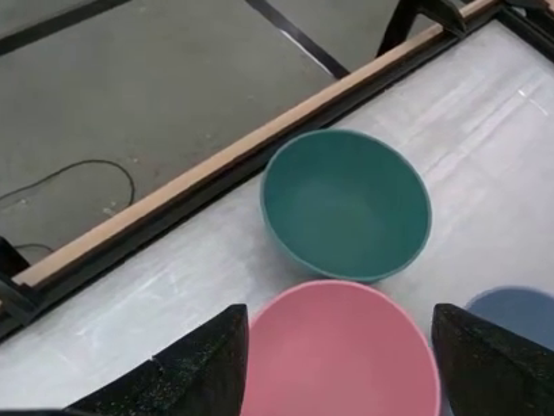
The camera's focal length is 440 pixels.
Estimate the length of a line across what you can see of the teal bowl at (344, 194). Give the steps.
Physical size ≈ 15.2 cm
Opposite edges: (262, 193), (430, 217)
Apparent size = √((430 − 262)² + (217 − 193)²) = 170 px
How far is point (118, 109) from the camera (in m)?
1.326
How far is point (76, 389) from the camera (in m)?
0.349
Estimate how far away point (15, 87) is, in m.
1.287
